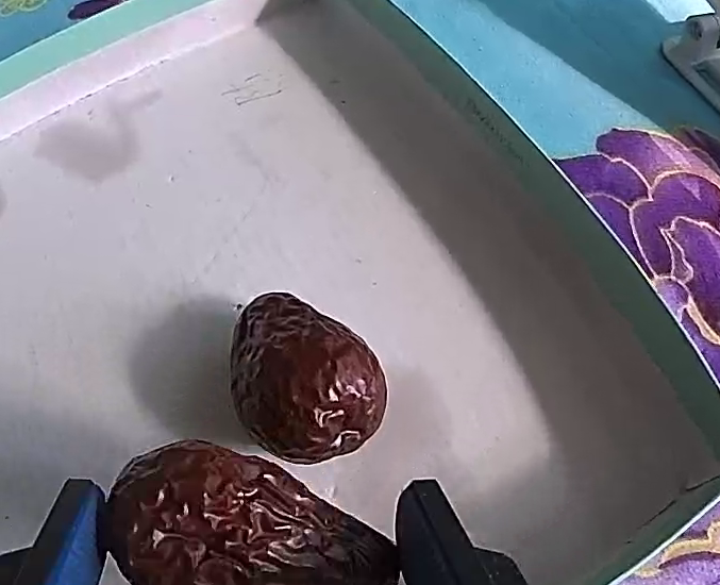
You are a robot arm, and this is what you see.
Operator: Measure the wrinkled red date at column 249, row 542 to point column 273, row 339, straight line. Roughly is fine.
Robot: Roughly 5 cm.
Operator: Give me the range from the camera to point column 273, row 339. Roughly is fine.
Robot: Roughly 15 cm.
Operator: How far does the wrinkled red date at column 249, row 542 lie from the point of view of this shot? Roughly is fine.
Robot: Roughly 11 cm.
Operator: Tell which is farther away: point column 501, row 540 or point column 139, row 202.
Robot: Point column 139, row 202.
Operator: So how far away from us is point column 408, row 122 in this picture? Roughly is fine.
Robot: Roughly 21 cm.
Operator: what is distance of point column 402, row 73 to the camera
Roughly is fine.
Robot: Roughly 21 cm.
Operator: Tell me the distance from the camera to point column 592, row 184. Roughly is fine.
Robot: Roughly 20 cm.
